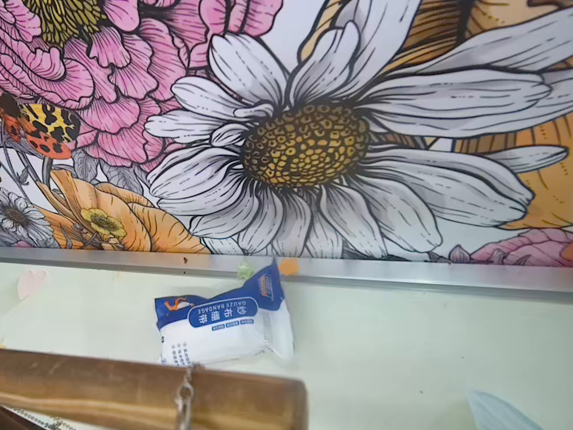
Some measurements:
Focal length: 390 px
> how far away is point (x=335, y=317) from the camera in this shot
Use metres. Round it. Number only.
0.38
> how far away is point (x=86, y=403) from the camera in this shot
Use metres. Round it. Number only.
0.10
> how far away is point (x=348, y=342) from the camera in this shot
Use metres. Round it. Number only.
0.36
